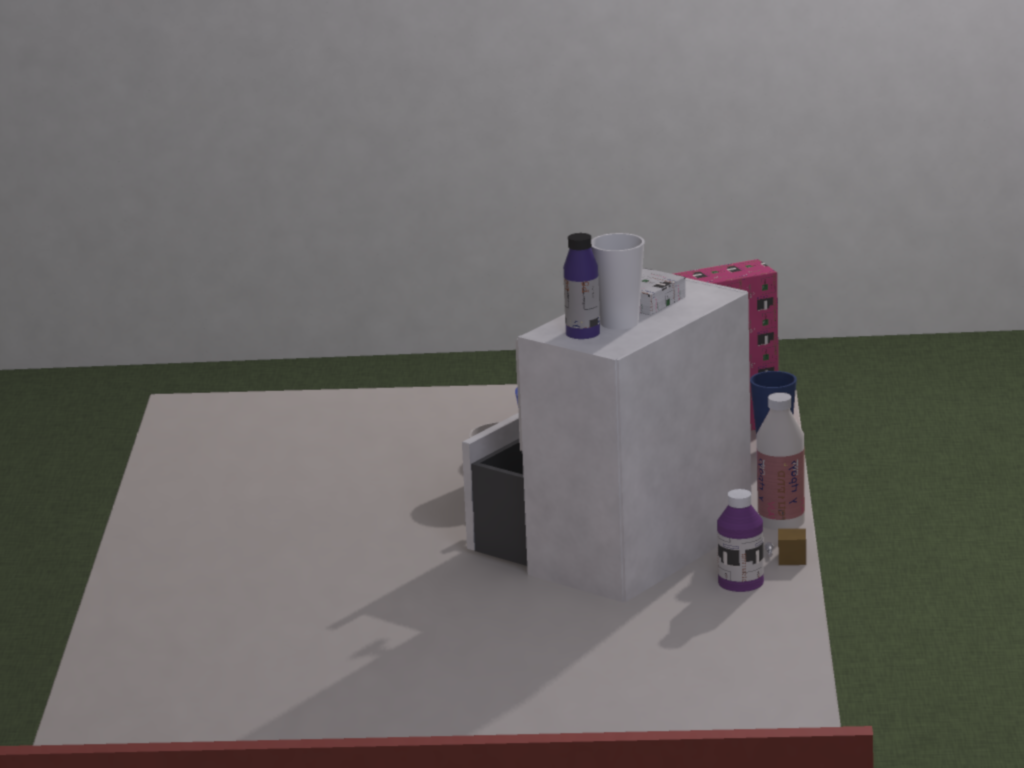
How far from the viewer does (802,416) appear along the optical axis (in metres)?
7.134

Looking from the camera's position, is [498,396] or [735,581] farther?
[498,396]

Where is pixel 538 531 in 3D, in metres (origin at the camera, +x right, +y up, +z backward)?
(0.034, -0.191, -4.485)

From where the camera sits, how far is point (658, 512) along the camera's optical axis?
14.606ft

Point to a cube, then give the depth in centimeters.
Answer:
[792,546], 450.7 centimeters

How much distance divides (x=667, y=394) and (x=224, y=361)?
3.254m

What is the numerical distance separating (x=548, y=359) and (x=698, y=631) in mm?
391

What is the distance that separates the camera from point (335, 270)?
294.83 inches

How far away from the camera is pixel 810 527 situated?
15.180 feet

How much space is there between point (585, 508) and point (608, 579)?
0.097 metres

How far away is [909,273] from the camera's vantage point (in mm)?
7498

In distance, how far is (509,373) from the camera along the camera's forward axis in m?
7.426

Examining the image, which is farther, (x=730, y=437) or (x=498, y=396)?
(x=498, y=396)

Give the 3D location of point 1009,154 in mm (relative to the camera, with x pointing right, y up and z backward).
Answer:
(1062, 490, -7400)

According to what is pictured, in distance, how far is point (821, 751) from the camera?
3643 millimetres

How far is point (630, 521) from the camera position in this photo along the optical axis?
4404 mm

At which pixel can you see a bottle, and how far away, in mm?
(581, 288), 4359 mm

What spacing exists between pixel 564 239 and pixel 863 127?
0.683 m

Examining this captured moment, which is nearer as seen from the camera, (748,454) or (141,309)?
(748,454)
